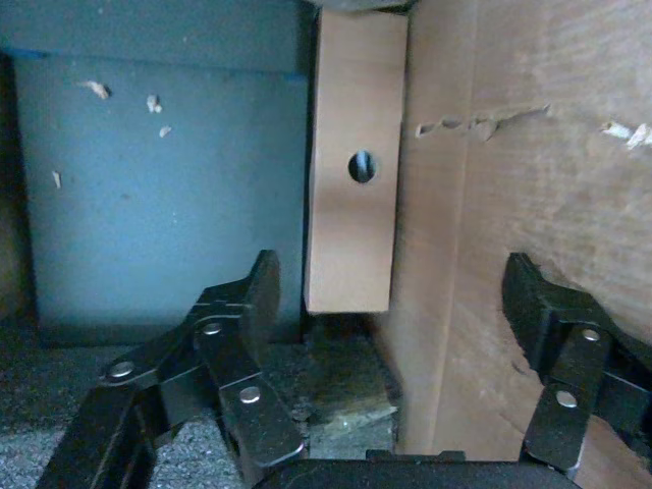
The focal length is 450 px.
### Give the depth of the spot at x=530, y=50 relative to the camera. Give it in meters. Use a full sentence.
In this image, the depth of the spot at x=530, y=50 is roughly 0.144 m.

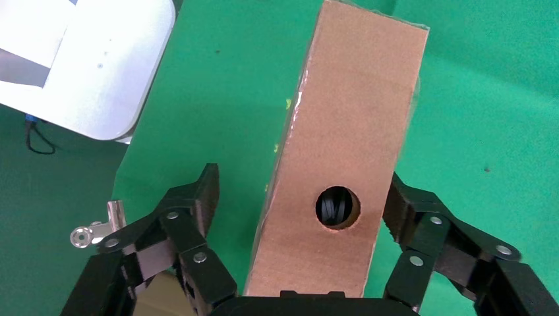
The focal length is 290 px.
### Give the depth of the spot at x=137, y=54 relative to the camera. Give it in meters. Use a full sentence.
In this image, the depth of the spot at x=137, y=54 is roughly 0.735 m.

